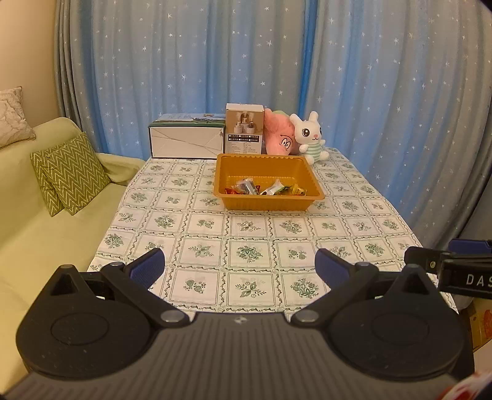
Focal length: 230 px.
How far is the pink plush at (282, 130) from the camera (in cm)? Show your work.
Real size ≈ 11.8 cm
Edge pixels: (263, 134), (294, 128)
Size in the image = √((294 - 263)² + (134 - 128)²) = 32 px
Distance = focal length · real size / size in the image = 230 · 11.8 / 32 = 84.8 cm
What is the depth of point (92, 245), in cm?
87.0
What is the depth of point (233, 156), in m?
0.687
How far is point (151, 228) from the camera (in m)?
0.508
